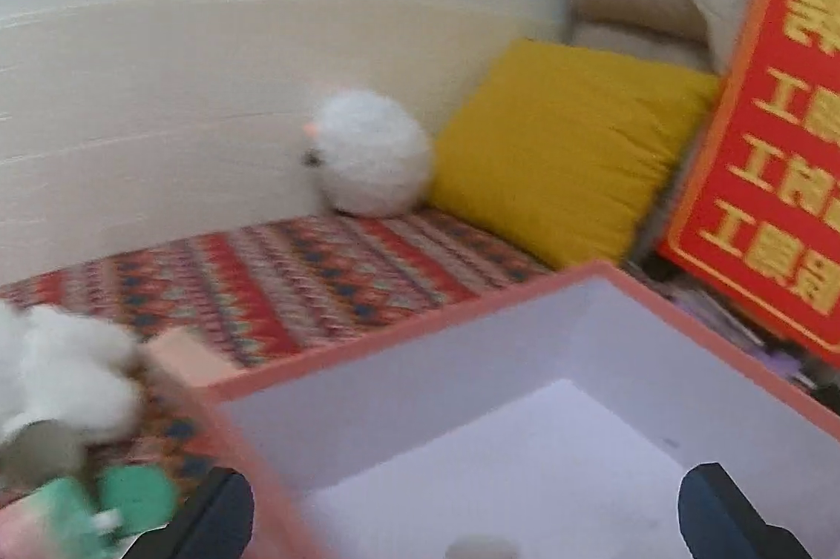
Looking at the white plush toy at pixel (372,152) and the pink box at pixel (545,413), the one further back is the white plush toy.
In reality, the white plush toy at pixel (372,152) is 161 millimetres wide.
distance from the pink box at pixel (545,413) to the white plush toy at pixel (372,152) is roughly 431 millimetres
